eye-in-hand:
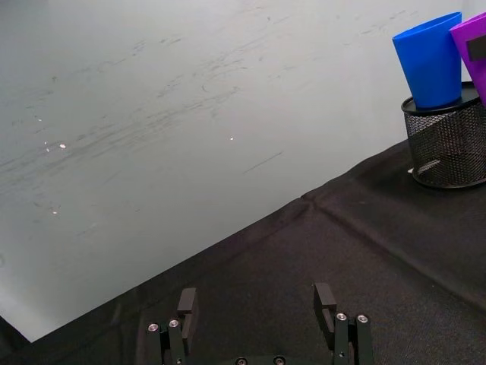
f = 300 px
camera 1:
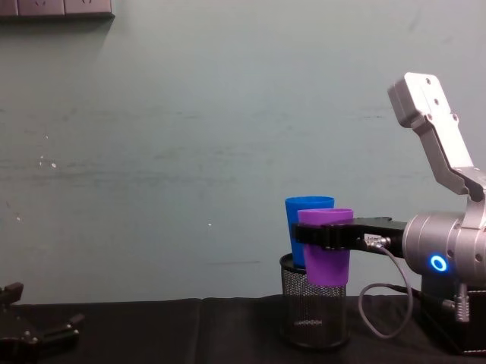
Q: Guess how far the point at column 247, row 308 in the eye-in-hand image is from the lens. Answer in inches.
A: The range from the camera to the point at column 247, row 308 in the eye-in-hand image is 11.9 inches.
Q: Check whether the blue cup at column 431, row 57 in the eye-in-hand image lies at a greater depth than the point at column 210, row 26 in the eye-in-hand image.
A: Nope.
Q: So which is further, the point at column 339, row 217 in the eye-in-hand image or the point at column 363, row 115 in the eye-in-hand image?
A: Comparing how far the point at column 339, row 217 in the eye-in-hand image and the point at column 363, row 115 in the eye-in-hand image are from the camera, the farther is the point at column 363, row 115 in the eye-in-hand image.
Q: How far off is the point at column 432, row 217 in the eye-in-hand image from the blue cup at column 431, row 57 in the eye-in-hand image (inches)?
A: Measured in 3D, the distance from the blue cup at column 431, row 57 in the eye-in-hand image to the point at column 432, row 217 in the eye-in-hand image is 6.5 inches.
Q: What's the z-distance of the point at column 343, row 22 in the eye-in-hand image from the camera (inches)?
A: The distance from the camera to the point at column 343, row 22 in the eye-in-hand image is 27.8 inches.
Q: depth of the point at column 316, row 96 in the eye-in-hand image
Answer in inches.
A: The point at column 316, row 96 in the eye-in-hand image sits 29.0 inches from the camera.
